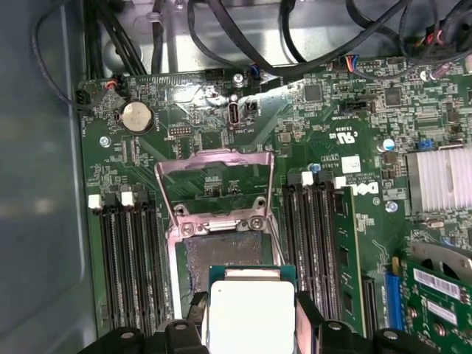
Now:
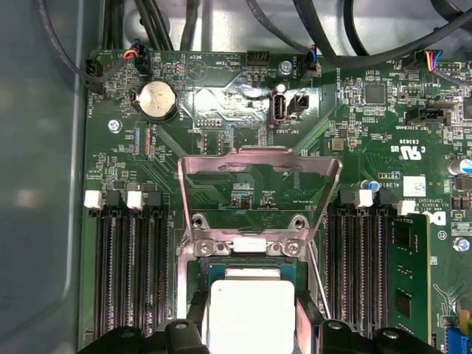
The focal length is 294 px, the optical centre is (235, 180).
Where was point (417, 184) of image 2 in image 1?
[352, 163]
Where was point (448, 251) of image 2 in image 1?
[382, 213]
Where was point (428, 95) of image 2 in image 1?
[355, 89]
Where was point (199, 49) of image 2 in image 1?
[167, 69]
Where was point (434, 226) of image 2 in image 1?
[369, 194]
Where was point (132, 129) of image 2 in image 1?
[119, 142]
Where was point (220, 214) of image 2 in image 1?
[197, 203]
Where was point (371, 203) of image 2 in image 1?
[312, 182]
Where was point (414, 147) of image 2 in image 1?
[348, 133]
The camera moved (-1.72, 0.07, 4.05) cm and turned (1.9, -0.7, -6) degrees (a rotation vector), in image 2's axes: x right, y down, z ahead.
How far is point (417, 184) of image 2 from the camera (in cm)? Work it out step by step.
In image 1: (352, 163)
Lens distortion: small
Without the rotation = (352, 163) rotated by (-1.9, 0.7, 6) degrees = (357, 185)
Shift in x = 357 − 417 = -60 px
Pixels from centre = 357 − 235 = 122 px
Depth = (focal length × move right − pixels from centre × move ahead) / shift = (294 × (-1.72) − 122 × 4.05) / (-60) = (-505.68 − 494.1) / (-60) = -999.78 / (-60) = 16.7 cm
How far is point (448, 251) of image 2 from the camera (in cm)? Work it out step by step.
In image 1: (382, 213)
Lens distortion: small
Without the rotation = (382, 213) rotated by (-1.9, 0.7, 6) degrees = (382, 239)
Shift in x = 382 − 448 = -66 px
Pixels from centre = 382 − 235 = 147 px
Depth = (focal length × move right − pixels from centre × move ahead) / shift = (294 × (-1.72) − 147 × 4.05) / (-66) = (-505.68 − 595.35) / (-66) = -1101.03 / (-66) = 16.7 cm
